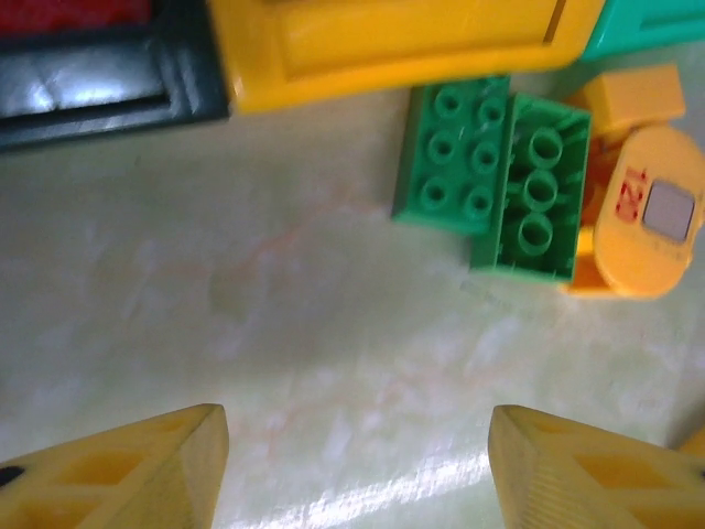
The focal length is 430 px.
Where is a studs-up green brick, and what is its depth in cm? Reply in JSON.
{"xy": [448, 168], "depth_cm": 15.0}
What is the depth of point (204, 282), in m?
0.152
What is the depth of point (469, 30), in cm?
13.3
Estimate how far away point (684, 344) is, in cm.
18.7
